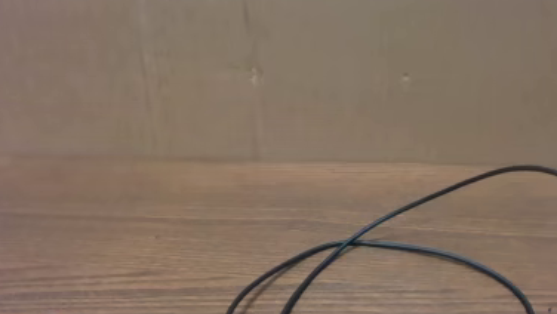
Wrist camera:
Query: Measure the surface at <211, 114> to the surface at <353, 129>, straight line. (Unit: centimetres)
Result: 19.2 centimetres
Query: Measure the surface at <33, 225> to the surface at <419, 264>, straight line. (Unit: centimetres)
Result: 41.8 centimetres
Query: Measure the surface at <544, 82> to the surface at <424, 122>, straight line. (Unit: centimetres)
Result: 14.8 centimetres
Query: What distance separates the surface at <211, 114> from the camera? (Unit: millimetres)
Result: 659 millimetres
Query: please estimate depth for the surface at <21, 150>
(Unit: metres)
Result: 0.746 metres
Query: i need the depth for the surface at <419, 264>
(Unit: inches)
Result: 16.7 inches
